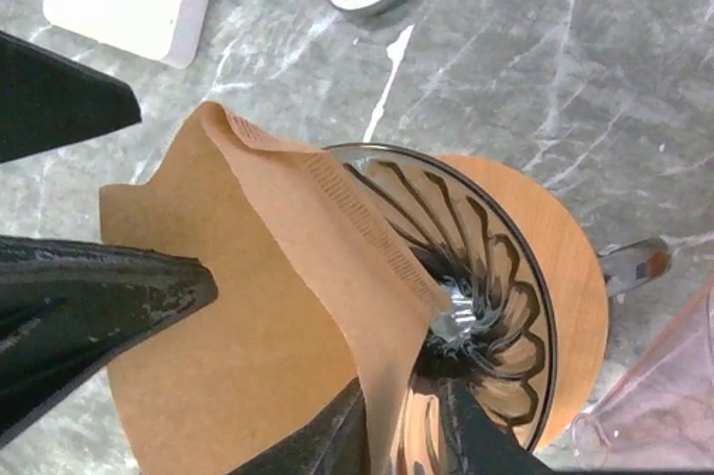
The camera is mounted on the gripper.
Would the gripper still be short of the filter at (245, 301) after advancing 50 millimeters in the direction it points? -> Nope
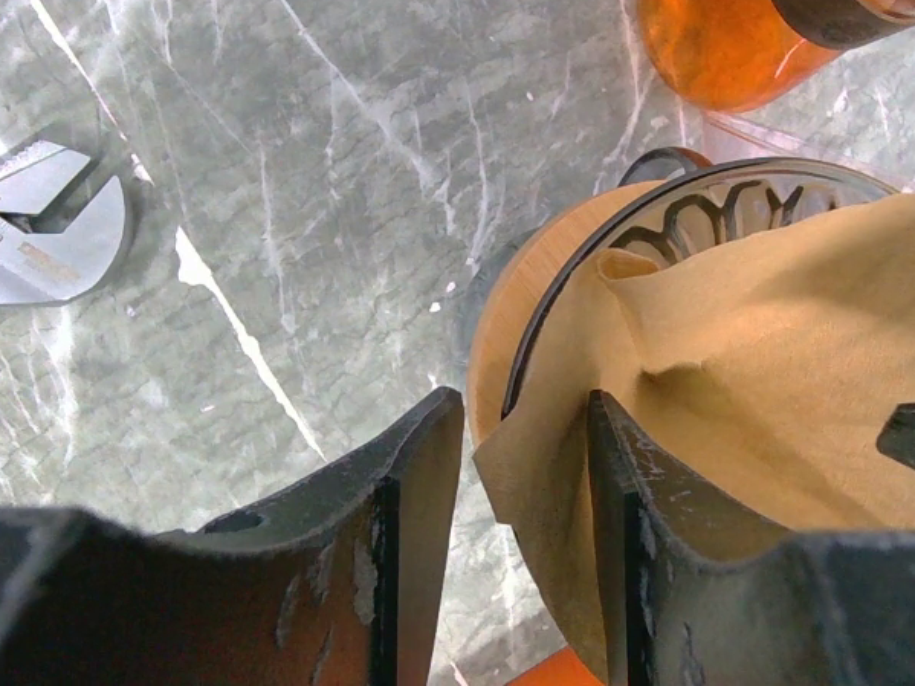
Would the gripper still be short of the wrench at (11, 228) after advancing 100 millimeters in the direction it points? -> Nope
